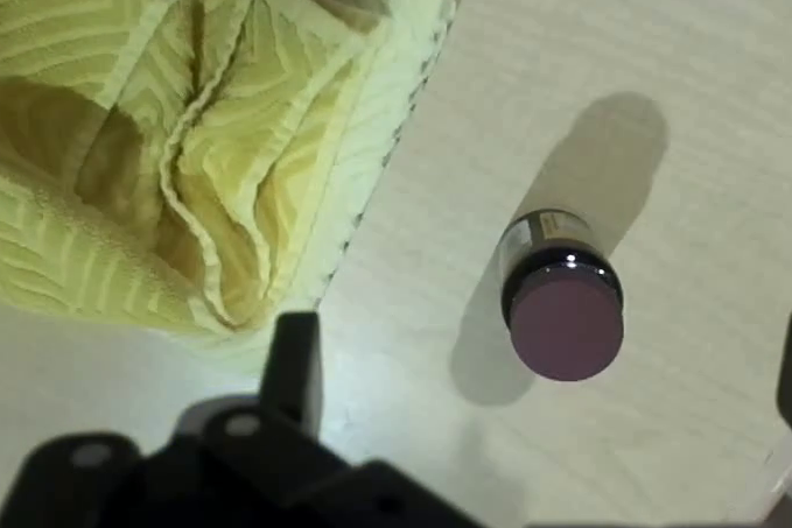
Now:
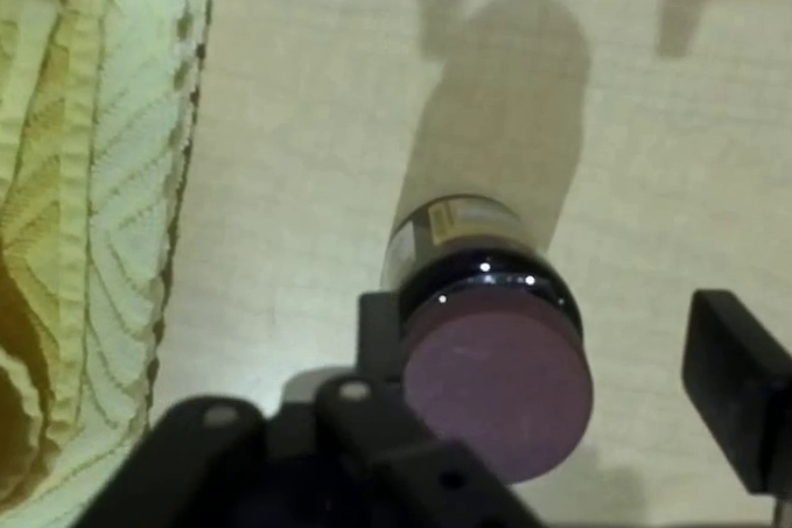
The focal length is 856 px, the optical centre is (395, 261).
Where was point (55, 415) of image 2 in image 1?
[275, 283]
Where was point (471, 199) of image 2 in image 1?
[568, 215]
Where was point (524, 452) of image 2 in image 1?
[576, 363]
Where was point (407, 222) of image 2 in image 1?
[524, 219]
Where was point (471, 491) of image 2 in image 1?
on the gripper
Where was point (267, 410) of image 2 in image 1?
[396, 317]
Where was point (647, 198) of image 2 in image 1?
[682, 243]
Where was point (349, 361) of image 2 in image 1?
[462, 299]
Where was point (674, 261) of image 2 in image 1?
[689, 288]
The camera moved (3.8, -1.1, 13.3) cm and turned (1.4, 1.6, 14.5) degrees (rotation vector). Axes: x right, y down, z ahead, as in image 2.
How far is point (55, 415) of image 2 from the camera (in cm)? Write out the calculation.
Same point in image 1: (275, 283)
Lens distortion: small
Without the rotation = (275, 283) rotated by (-1.4, -1.6, -14.5) degrees = (263, 336)
Shift in x = 263 - 55 = 208 px
Pixels from centre = 263 - 395 = -132 px
Depth = (focal length × move right - pixels from centre × move ahead) / shift = (856 × 3.8 - (-132) × 13.3) / 208 = (3252.8 - (-1755.6)) / 208 = 5008.4 / 208 = 24.1 cm
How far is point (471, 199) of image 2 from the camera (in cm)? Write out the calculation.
Same point in image 1: (568, 215)
Lens distortion: small
Without the rotation = (568, 215) rotated by (-1.4, -1.6, -14.5) degrees = (529, 197)
Shift in x = 529 - 471 = 58 px
Pixels from centre = 529 - 395 = 134 px
Depth = (focal length × move right - pixels from centre × move ahead) / shift = (856 × 3.8 - 134 × 13.3) / 58 = (3252.8 - 1782.2) / 58 = 1470.6 / 58 = 25.4 cm
